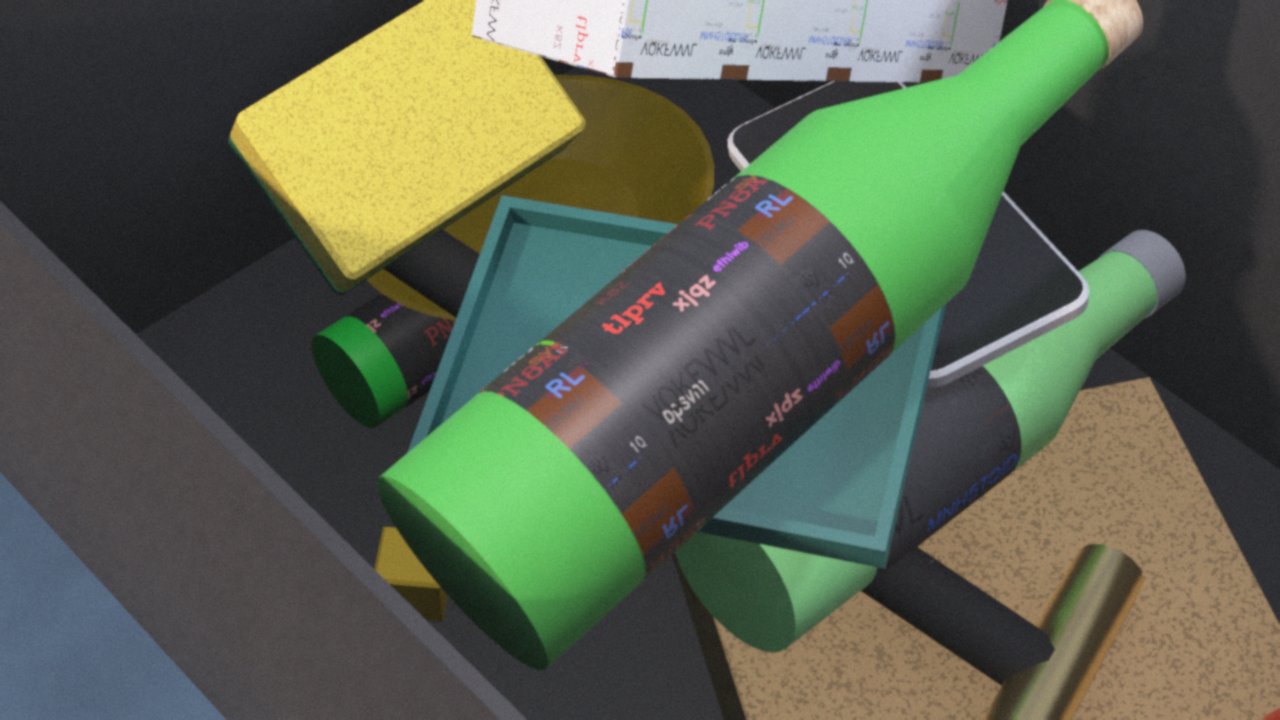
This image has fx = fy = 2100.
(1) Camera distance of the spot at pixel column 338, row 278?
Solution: Roughly 74.3 centimeters from the viewpoint.
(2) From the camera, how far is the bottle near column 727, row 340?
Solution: About 62.3 centimeters.
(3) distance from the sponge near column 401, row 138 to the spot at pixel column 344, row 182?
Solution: Just about 2.7 centimeters.
